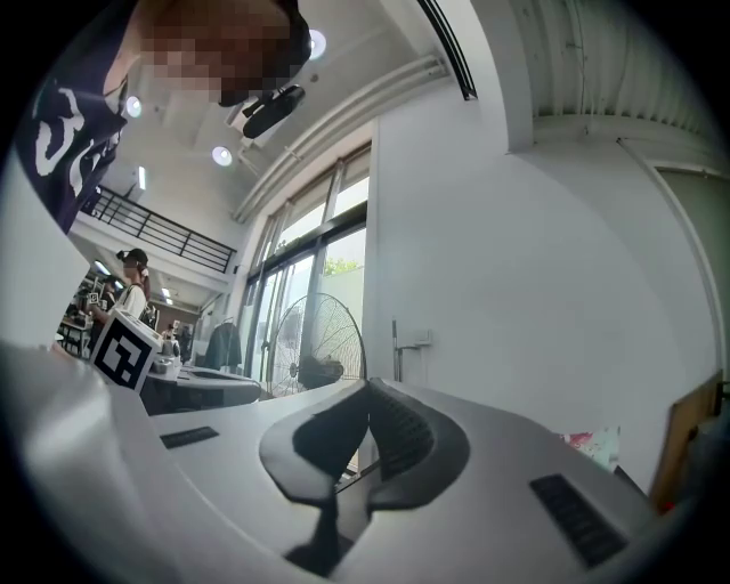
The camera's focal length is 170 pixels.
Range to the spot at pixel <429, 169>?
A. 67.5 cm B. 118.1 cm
B

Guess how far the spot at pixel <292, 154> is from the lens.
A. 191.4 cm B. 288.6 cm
B

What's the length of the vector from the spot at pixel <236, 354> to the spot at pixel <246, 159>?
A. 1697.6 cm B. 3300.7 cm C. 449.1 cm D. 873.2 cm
C

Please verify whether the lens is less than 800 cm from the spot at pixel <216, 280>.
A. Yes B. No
A

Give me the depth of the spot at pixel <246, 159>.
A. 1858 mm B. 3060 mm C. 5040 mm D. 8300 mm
B

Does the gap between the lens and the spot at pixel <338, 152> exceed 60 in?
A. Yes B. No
A

